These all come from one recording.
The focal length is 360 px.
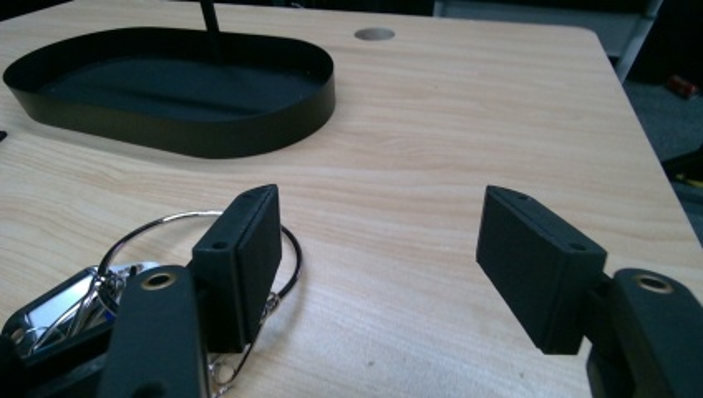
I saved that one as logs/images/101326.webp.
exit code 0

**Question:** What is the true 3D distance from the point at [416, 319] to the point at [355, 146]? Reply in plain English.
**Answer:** I'd say 13.8 cm.

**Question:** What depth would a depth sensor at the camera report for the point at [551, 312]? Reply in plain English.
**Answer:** The point at [551, 312] sits about 7.2 cm away.

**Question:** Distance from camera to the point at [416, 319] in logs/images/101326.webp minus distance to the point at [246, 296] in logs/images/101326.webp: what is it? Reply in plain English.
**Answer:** 8.6 cm more distance.

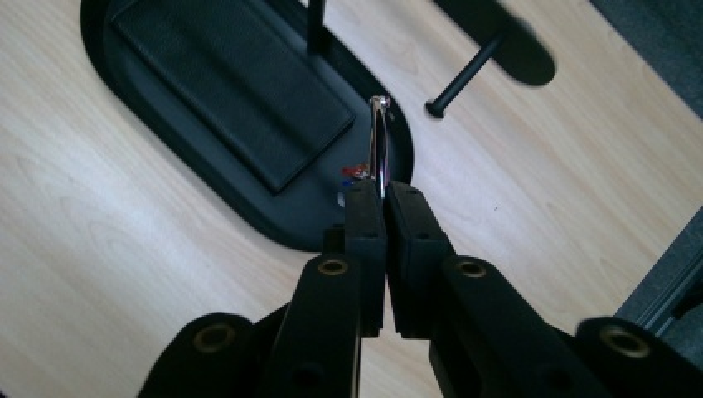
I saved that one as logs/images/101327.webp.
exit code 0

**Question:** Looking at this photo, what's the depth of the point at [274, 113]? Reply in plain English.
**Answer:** Estimated at 31.1 cm.

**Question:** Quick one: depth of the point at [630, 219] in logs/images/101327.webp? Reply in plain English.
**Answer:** 35.0 cm, roughly.

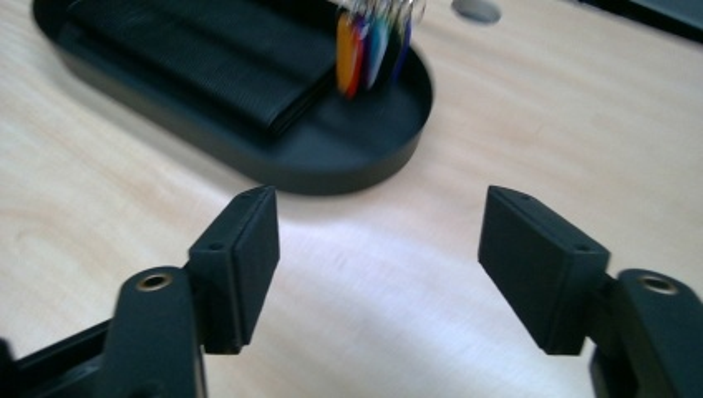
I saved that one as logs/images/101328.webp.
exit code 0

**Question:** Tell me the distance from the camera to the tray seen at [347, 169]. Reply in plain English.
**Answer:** 19.6 cm or so.

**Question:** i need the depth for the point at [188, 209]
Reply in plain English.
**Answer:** Looks like 20.4 cm.

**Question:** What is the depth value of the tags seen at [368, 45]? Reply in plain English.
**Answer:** The camera is 23.8 cm from the tags seen at [368, 45].

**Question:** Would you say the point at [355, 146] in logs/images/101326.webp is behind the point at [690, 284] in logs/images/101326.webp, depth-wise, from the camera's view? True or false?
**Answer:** True

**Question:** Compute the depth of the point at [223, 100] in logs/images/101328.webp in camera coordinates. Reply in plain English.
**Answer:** Its depth is about 22.9 cm.

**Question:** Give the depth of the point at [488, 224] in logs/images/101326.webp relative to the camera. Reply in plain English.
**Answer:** It's 9.6 cm away.

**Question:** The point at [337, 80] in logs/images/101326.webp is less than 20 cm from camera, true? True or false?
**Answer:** False

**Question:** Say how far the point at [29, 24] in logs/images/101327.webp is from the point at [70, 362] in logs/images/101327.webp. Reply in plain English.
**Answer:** It comes to 27.5 cm.

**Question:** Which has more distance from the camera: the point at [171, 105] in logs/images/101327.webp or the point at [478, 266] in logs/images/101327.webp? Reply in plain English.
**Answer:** The point at [171, 105] in logs/images/101327.webp.

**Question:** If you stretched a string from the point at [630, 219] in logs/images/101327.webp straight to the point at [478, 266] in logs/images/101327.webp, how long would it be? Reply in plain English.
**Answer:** About 37.1 cm apart.

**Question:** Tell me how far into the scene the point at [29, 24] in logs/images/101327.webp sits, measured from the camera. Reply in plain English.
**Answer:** The point at [29, 24] in logs/images/101327.webp sits about 28.9 cm away.

